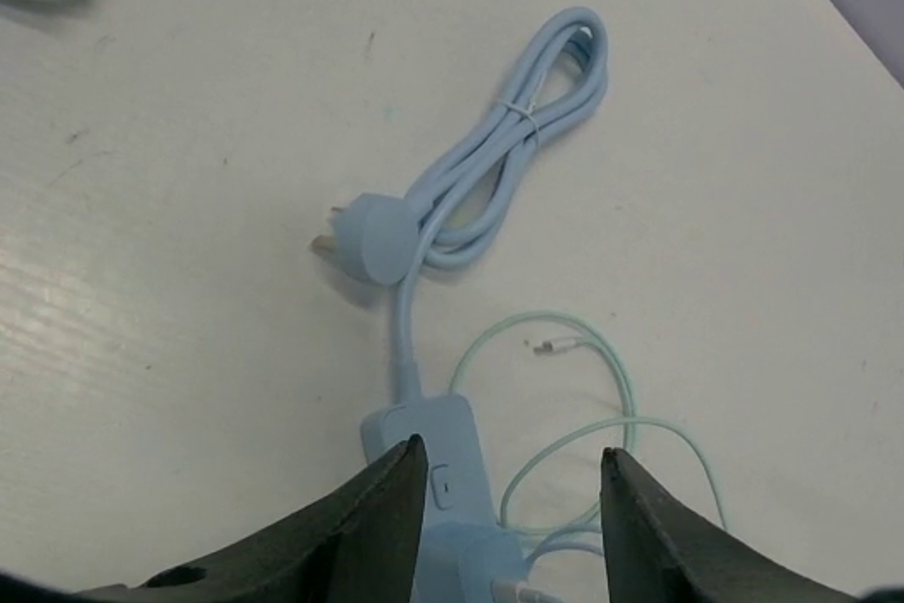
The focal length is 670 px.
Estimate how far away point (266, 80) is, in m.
0.283
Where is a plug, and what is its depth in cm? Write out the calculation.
Pixel: (374, 244)
Opposite edges: (348, 273), (400, 198)
Size in pixels = sqrt((400 - 348)**2 + (273 - 198)**2) = 91 px
True size ~ 3.8 cm
Depth = focal length * true size / size in pixels = 670 * 3.8 / 91 = 28.0 cm
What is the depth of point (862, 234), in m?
0.557
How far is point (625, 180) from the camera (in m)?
0.402
